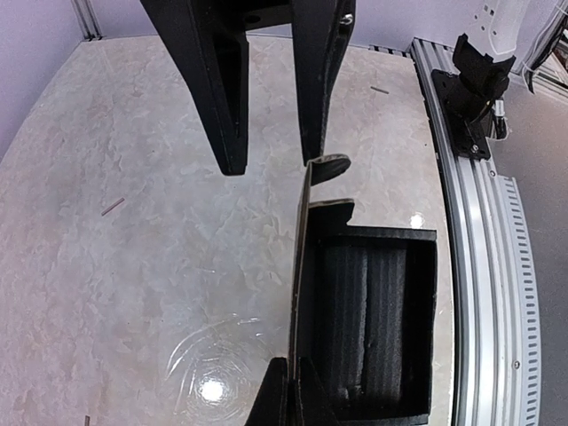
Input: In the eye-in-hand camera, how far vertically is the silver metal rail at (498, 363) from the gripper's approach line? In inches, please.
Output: down 8.0 inches
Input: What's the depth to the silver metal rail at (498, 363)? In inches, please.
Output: roughly 11.3 inches
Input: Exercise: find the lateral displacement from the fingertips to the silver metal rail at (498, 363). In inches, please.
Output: right 10.1 inches
